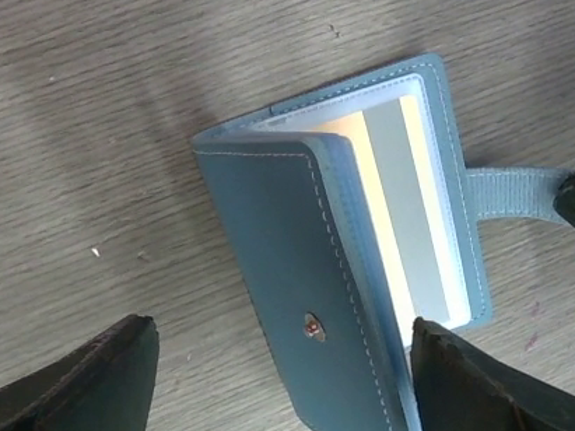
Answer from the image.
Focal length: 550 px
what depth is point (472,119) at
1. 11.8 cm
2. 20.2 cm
2
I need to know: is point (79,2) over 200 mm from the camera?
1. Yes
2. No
2
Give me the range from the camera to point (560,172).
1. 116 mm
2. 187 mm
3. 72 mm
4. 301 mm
2
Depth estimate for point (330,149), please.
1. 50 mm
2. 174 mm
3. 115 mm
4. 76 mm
3
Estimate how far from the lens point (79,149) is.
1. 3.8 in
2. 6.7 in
2
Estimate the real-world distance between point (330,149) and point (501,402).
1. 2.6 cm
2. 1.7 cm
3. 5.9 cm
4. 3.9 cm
3
